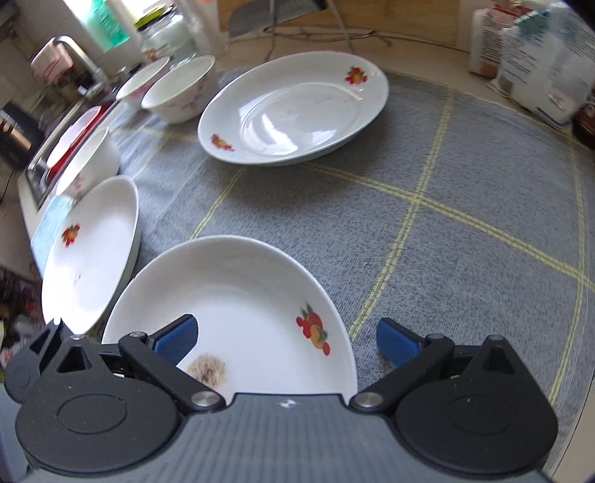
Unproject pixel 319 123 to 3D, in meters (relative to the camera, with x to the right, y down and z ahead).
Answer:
(0.026, -0.118, 0.230)

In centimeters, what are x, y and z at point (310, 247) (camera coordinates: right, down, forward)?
(1.4, -0.5, 18.5)

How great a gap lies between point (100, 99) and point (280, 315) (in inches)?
33.67

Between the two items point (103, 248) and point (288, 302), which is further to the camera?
point (103, 248)

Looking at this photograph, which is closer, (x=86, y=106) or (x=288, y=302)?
(x=288, y=302)

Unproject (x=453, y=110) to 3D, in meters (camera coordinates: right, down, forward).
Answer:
(0.155, -0.137, 0.202)

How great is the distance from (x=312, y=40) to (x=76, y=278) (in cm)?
45.1

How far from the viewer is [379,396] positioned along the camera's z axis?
5.8 centimetres

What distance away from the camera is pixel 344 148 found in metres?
0.214

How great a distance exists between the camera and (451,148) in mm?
186

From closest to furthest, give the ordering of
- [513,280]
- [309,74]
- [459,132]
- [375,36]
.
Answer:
1. [513,280]
2. [459,132]
3. [309,74]
4. [375,36]

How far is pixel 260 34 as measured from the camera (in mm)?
387

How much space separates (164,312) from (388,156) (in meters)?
0.208

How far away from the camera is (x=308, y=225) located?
0.193m

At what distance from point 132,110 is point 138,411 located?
1.762 ft

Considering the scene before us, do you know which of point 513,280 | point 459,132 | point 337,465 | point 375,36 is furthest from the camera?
point 375,36

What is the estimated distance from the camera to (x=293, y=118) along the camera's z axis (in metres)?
0.243

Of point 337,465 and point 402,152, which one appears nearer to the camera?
point 337,465

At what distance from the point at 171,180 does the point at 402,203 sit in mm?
223

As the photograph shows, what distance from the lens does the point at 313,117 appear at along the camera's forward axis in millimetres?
235

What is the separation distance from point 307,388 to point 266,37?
52.3cm

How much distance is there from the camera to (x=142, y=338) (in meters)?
0.084

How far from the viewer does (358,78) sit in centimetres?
22.7
